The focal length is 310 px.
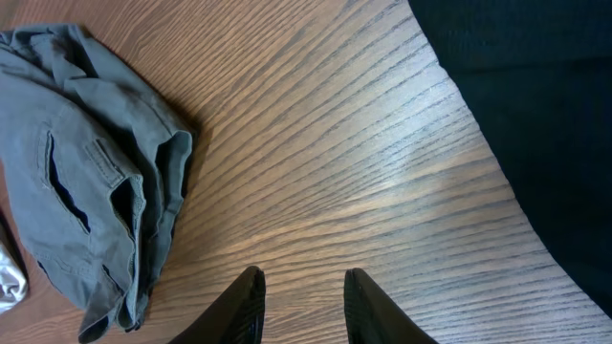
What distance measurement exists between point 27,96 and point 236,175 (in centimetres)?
22.3

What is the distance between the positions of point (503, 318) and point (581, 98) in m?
0.13

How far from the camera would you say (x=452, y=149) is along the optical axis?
0.18 meters

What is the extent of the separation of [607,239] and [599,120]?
0.06m

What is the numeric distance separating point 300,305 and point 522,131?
0.20 metres

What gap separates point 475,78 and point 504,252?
0.10m

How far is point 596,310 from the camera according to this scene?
16.3 centimetres

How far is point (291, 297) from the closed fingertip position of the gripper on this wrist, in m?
0.18

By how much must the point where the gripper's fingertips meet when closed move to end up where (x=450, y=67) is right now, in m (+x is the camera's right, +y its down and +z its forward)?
(0.073, -0.085, 0.056)

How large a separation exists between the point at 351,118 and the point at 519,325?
16.1cm

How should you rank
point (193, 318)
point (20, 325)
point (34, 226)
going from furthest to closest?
point (20, 325), point (34, 226), point (193, 318)

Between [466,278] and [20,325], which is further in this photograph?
[20,325]

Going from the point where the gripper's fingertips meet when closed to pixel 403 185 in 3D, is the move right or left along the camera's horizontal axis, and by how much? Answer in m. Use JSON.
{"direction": "right", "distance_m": 0.064}

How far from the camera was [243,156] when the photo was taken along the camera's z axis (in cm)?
25.5

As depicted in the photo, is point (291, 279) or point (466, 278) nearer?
point (466, 278)

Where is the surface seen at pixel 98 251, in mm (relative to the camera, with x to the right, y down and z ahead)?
(-213, 85, 320)

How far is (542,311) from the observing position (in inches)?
6.88

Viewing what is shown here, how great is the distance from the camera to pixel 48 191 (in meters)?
0.31

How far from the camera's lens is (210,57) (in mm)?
252

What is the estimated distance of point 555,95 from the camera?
0.14 m

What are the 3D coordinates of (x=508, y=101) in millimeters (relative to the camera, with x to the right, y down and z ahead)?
(100, -34, 150)

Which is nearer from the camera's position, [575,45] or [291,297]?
[575,45]

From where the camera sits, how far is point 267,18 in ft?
0.73

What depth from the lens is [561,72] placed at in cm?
13.4

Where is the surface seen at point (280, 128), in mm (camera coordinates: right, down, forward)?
(-17, -32, 234)

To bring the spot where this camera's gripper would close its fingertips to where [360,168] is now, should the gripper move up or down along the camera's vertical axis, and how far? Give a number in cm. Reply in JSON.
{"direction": "up", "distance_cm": 3.6}

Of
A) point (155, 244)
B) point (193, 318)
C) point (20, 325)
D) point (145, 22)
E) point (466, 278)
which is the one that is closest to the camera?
point (466, 278)
